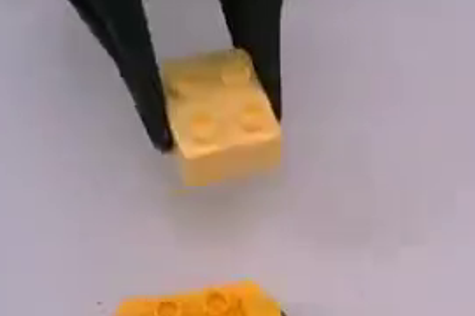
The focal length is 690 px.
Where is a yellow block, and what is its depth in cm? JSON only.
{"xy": [219, 106], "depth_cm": 21.2}
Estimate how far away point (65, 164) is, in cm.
27.1
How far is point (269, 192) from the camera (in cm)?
27.8
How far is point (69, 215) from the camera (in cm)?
26.1
